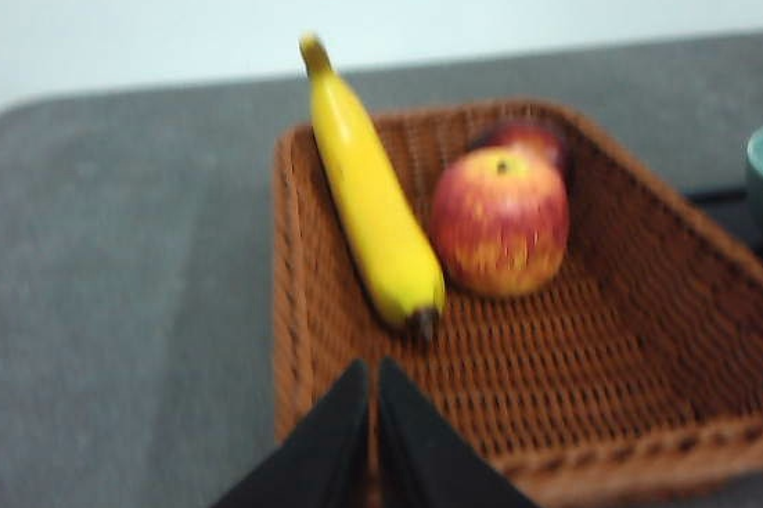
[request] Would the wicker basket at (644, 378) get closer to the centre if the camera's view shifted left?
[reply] No.
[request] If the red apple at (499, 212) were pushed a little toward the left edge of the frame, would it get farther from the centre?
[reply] No.
